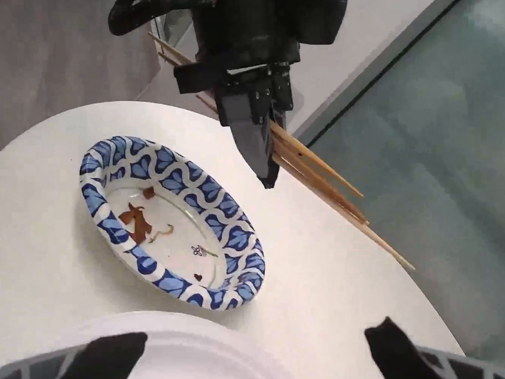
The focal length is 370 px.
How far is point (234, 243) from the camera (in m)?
0.372
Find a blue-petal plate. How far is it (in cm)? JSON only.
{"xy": [173, 183], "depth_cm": 37.9}
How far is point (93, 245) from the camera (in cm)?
27.9
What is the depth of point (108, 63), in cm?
224.6
